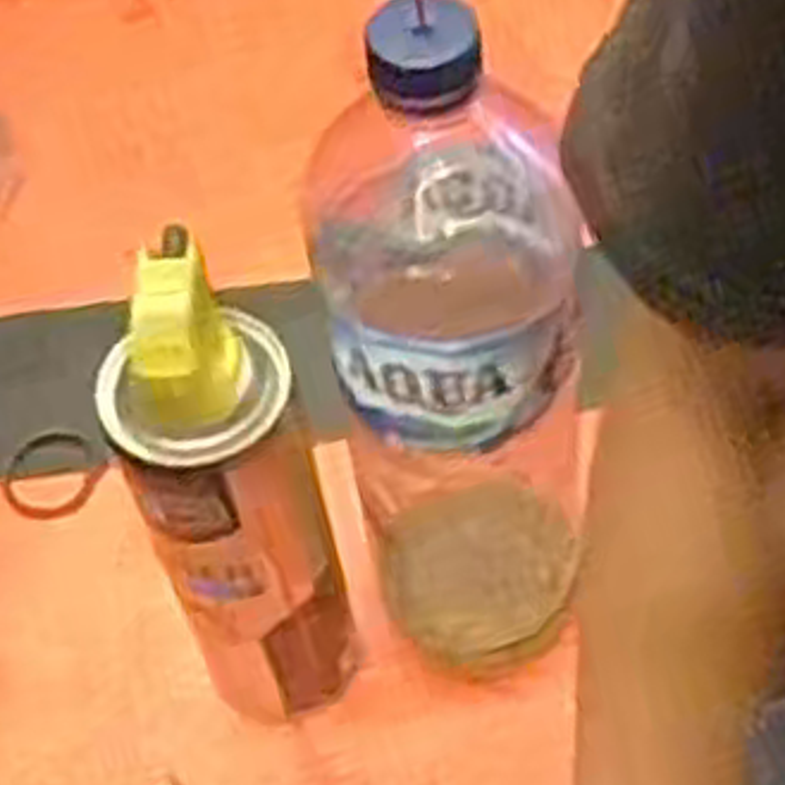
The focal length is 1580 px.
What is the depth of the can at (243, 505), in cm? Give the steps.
Edges: (137, 260), (330, 705)
Physical span ≈ 17.4 cm
Apparent span = √((330 - 137)² + (705 - 260)²) = 485 px
Depth = focal length × physical span / apparent span = 1580 × 17.4 / 485 = 56.7 cm
